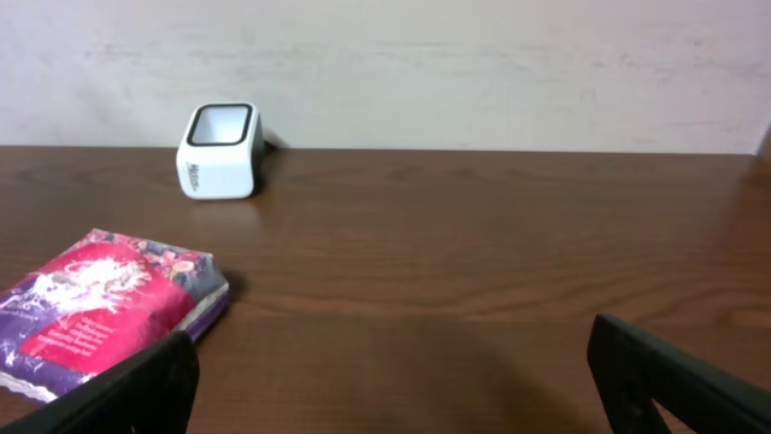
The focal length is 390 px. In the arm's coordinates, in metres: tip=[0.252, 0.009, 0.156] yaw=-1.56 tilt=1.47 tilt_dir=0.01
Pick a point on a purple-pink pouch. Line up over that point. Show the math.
Purple-pink pouch: pixel (129, 288)
Going straight down, the gripper lands: below the picture
Error right in the picture ≈ -0.172 m
Error up in the picture ≈ 0.134 m
Picture right, in the arm's axes = (cos(yaw), sin(yaw)) = (cos(-1.56), sin(-1.56)) = (0.011, -1.000)
Picture up, in the arm's axes = (-sin(yaw), cos(yaw)) = (1.000, 0.011)
Move = error right × picture right + error up × picture up = -0.172 × (0.011, -1.000) + 0.134 × (1.000, 0.011) = (0.132, 0.173) m
New position = tip + move = (0.252, 0.009) + (0.132, 0.173) = (0.384, 0.182) m
Length of the move = √(0.132² + 0.173²) = 0.218 m
Lined up to begin with (within 0.02 m)? 0.218 ≥ 0.02, so no
